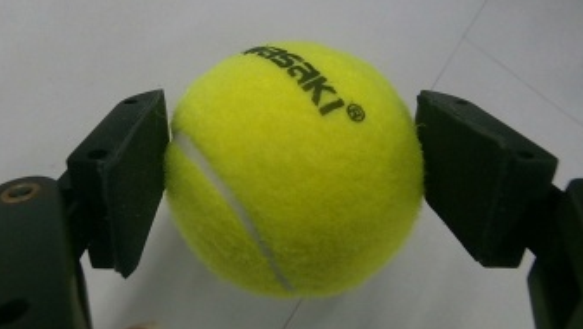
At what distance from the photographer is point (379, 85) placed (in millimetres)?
77

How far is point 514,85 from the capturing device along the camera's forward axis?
0.185 m

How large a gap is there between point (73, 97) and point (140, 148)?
72mm

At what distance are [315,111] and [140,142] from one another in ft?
0.139

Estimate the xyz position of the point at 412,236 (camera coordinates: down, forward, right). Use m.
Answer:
(0.029, 0.155, 0.048)

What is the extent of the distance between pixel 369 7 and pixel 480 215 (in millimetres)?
125

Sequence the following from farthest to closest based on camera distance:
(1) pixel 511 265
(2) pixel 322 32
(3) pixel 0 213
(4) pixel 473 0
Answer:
1. (4) pixel 473 0
2. (2) pixel 322 32
3. (1) pixel 511 265
4. (3) pixel 0 213

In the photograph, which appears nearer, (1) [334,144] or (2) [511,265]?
(1) [334,144]

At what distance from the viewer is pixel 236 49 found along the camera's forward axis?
0.154 meters

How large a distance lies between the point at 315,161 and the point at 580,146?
0.586 feet

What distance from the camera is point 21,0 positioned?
0.138 meters

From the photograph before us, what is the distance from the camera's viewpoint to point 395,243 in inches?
3.27

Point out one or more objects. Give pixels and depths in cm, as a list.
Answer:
- yellow tennis ball [293, 175]: 6.7 cm

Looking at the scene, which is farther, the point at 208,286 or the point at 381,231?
the point at 208,286

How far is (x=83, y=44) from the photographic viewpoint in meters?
0.140

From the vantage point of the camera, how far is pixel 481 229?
0.084 m

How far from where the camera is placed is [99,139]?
0.077 m

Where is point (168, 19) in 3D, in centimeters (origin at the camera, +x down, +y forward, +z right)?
(-6.0, 15.0, -5.1)
